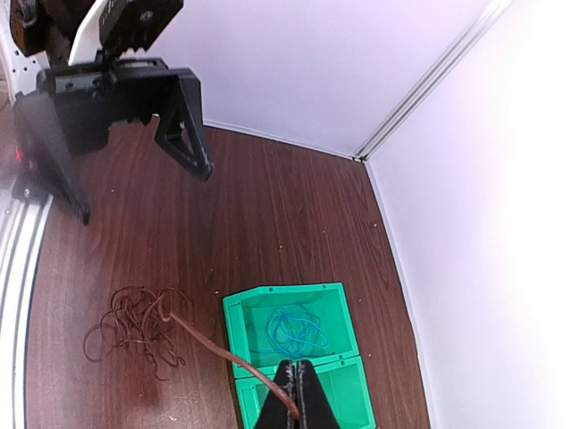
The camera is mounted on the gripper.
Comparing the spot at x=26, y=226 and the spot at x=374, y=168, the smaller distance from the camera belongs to the spot at x=26, y=226.
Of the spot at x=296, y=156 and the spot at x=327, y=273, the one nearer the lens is the spot at x=327, y=273.
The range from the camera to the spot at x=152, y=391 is 33.2cm.
